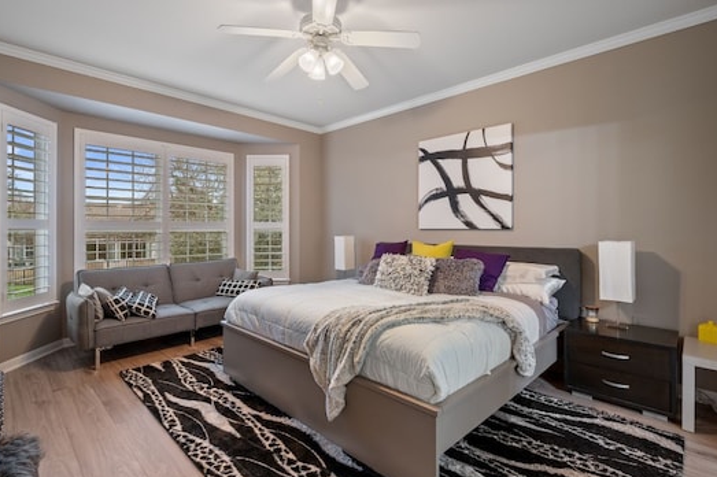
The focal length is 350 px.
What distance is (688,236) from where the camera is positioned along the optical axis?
2.79 metres

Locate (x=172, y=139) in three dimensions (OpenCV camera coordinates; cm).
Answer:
(-242, -128, 442)

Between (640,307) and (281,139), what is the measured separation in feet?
14.4

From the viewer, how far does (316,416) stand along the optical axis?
2183 millimetres

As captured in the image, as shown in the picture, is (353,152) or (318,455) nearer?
(318,455)

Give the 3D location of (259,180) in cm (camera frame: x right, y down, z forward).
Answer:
(-149, -87, 522)

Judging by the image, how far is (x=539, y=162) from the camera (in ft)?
11.4

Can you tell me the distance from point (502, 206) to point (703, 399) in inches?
80.3

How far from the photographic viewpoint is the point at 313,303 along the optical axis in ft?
8.29

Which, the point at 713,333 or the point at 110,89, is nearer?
the point at 713,333

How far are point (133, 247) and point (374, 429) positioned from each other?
3803mm

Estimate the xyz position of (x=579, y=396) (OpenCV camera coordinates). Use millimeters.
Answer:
(1668, 1205, 2827)

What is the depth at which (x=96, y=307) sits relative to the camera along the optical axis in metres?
3.12

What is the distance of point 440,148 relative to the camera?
406cm

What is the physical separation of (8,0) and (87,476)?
10.0 ft

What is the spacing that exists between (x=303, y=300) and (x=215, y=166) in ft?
10.4

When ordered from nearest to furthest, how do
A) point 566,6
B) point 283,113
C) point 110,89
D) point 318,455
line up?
1. point 318,455
2. point 566,6
3. point 110,89
4. point 283,113

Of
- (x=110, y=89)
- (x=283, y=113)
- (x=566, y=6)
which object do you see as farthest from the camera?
(x=283, y=113)

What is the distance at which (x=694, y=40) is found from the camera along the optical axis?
277 cm

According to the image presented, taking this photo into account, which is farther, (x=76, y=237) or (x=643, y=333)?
(x=76, y=237)

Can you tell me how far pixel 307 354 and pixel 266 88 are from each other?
2.99m

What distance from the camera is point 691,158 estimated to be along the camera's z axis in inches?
110

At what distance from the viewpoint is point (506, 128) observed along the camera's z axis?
3.61 m
